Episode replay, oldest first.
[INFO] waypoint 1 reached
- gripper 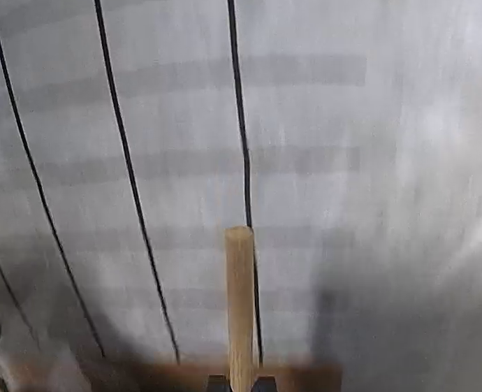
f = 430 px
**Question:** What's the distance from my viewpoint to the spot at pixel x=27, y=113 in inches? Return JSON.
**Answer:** {"value_in": 5.6}

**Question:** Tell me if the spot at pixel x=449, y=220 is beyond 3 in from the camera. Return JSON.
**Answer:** {"value": true}

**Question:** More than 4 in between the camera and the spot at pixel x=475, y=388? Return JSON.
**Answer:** {"value": true}

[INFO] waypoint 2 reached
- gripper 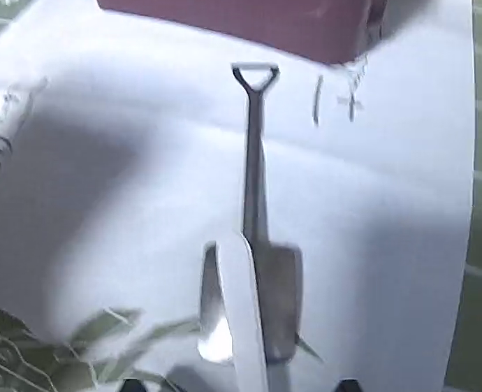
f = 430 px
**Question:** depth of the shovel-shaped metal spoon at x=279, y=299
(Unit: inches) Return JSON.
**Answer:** {"value_in": 5.7}

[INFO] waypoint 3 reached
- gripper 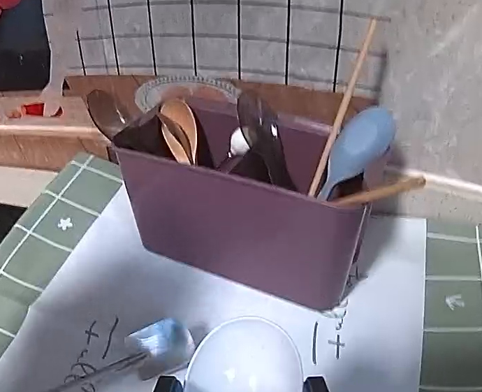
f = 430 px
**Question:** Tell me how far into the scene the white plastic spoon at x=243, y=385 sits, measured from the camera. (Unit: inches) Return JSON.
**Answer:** {"value_in": 4.8}

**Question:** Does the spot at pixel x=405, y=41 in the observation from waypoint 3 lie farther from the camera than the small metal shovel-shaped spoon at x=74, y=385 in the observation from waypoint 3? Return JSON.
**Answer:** {"value": true}

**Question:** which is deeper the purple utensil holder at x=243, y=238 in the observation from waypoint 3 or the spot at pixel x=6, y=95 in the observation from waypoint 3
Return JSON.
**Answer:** {"value": "spot at pixel x=6, y=95 in the observation from waypoint 3"}

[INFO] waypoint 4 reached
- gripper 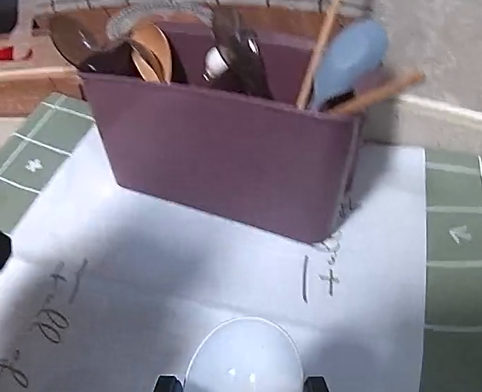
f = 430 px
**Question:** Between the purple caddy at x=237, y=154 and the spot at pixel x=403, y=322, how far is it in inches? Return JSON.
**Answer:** {"value_in": 5.6}

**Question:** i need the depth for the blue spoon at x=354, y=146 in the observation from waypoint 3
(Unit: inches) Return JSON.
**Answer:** {"value_in": 11.4}

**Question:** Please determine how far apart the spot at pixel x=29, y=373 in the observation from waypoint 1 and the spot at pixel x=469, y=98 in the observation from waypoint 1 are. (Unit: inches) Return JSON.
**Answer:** {"value_in": 10.2}

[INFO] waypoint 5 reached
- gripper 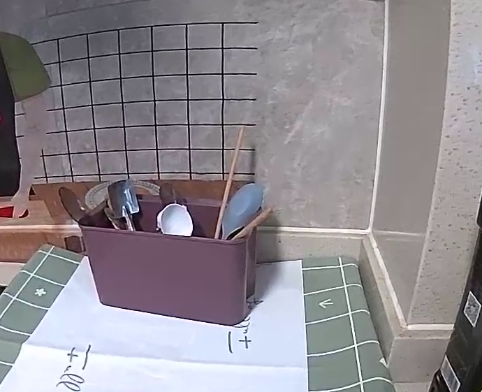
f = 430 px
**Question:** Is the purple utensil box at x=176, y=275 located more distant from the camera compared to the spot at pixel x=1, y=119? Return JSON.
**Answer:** {"value": false}

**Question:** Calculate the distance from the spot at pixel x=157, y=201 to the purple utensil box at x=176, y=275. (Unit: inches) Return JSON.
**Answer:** {"value_in": 4.1}

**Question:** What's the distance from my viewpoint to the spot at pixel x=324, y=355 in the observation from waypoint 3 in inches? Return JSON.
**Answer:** {"value_in": 11.0}

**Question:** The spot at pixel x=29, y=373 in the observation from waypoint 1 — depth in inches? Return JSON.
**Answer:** {"value_in": 8.6}

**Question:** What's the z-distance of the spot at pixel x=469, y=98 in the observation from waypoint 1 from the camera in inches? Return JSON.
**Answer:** {"value_in": 4.8}

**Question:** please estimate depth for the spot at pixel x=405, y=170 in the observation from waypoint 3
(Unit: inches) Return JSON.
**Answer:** {"value_in": 14.4}

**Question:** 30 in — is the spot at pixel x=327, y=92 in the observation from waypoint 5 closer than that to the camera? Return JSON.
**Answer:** {"value": true}

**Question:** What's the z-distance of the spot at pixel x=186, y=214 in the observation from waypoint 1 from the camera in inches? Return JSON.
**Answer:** {"value_in": 6.1}

